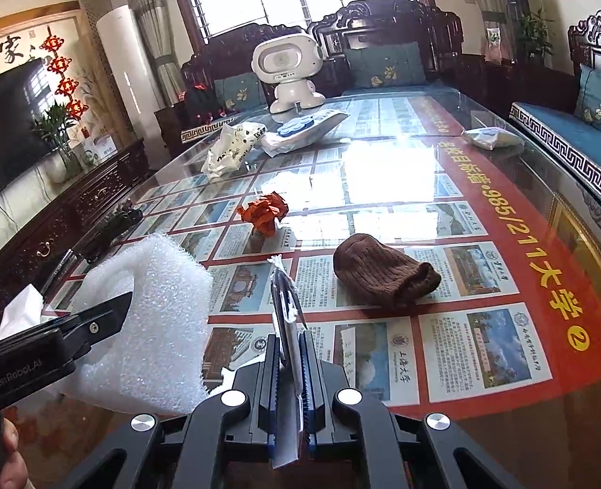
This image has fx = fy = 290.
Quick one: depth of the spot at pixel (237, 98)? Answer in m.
1.977 metres
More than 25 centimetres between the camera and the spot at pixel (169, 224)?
yes
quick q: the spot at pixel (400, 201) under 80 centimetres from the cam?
yes
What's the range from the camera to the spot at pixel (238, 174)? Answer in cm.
53.8 centimetres
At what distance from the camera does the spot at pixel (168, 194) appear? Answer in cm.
55.5 centimetres
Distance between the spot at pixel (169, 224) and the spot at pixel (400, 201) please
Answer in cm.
34.5 centimetres
